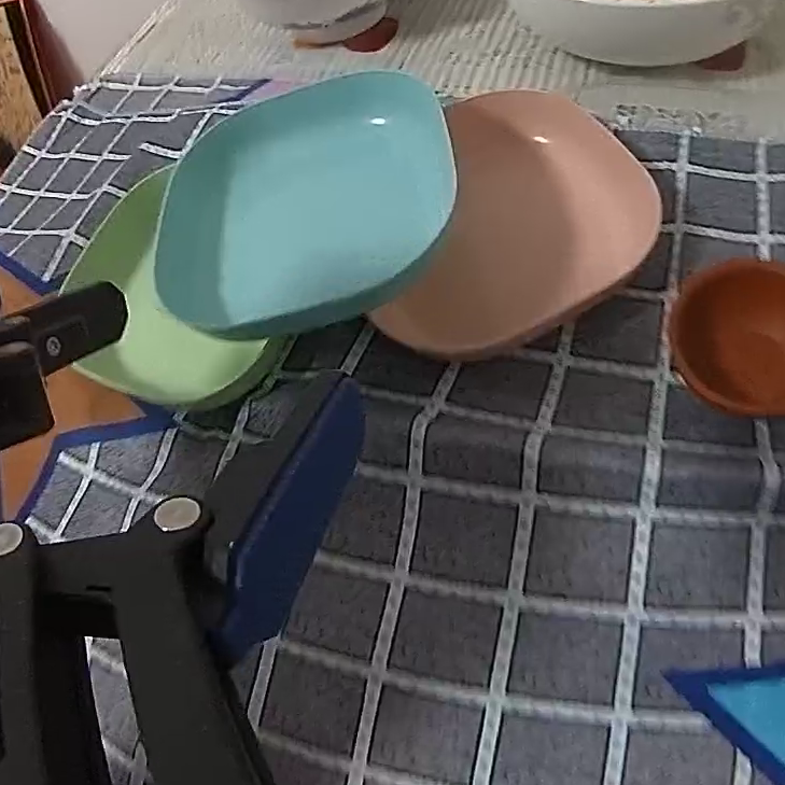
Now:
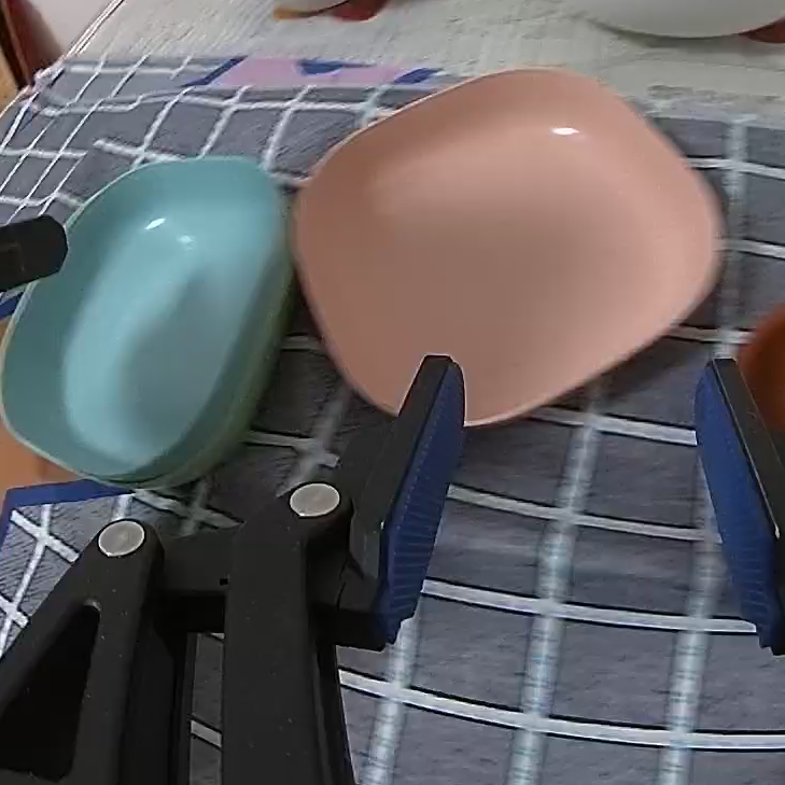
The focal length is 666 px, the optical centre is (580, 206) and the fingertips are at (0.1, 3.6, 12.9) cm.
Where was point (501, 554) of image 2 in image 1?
[491, 456]
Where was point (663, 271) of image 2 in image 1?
[616, 247]
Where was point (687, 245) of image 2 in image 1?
[638, 227]
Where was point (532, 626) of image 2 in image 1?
[516, 515]
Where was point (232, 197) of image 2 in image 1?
[269, 190]
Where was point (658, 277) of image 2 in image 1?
[611, 251]
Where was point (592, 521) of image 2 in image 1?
[562, 431]
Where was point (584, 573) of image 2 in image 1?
[556, 469]
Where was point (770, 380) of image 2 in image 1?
[699, 329]
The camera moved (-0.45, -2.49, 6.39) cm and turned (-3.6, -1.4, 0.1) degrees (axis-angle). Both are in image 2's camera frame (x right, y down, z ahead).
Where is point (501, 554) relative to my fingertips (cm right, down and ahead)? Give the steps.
In image 1: (491, 456)
Lens distortion: too large to triangulate
Estimated depth: about 17.5 cm
Right of the camera: about -2.3 cm
Down from the camera: about 10.2 cm
From the fingertips = (right, down, depth) - fingertips = (-2.3, 10.2, 17.5) - (0.1, 3.6, 12.9) = (-2.4, 6.6, 4.6) cm
Is that point where the fingertips would close? no
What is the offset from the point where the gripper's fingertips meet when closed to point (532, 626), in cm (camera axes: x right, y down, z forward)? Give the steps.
In image 1: (516, 515)
Lens distortion: too large to triangulate
Estimated depth: about 16.7 cm
Right of the camera: about -1.4 cm
Down from the camera: about 12.3 cm
From the fingertips = (right, down, depth) - fingertips = (-1.4, 12.3, 16.7) - (0.1, 3.6, 12.9) = (-1.5, 8.7, 3.8) cm
Is that point where the fingertips would close? no
